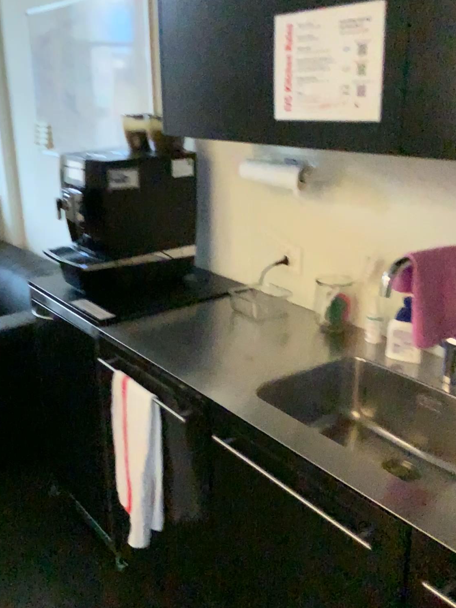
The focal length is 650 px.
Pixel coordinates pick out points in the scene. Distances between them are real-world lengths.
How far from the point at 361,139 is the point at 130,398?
890 mm

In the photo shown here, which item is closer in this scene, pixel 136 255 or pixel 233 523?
pixel 233 523

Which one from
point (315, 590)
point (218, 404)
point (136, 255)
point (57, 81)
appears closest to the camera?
point (315, 590)

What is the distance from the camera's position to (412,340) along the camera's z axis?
1.57m

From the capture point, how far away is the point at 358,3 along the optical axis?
48.8 inches

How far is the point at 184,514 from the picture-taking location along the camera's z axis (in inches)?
69.0

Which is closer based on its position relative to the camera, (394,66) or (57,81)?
(394,66)

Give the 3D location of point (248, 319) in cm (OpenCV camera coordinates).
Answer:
(6, 5, 202)

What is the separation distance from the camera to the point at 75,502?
99.4 inches

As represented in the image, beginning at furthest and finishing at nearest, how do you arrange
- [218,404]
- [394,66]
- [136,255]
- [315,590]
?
[136,255] → [218,404] → [315,590] → [394,66]

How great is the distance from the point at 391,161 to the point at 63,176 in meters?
2.16

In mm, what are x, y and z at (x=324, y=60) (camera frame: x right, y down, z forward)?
(200, -502, 1339)

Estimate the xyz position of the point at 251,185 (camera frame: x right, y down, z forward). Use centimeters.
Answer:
(8, -39, 215)

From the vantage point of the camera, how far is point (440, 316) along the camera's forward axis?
4.77 ft

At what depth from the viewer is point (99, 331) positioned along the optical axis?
194 cm

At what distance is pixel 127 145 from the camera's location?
7.85 feet

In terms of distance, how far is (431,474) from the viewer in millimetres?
1531

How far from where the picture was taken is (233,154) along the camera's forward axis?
2.22 meters

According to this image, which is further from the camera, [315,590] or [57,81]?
[57,81]

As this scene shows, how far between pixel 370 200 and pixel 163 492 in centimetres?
98

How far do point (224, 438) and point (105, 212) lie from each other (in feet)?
3.24

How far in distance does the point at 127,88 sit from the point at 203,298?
103 centimetres

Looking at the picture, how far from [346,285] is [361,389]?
346 mm
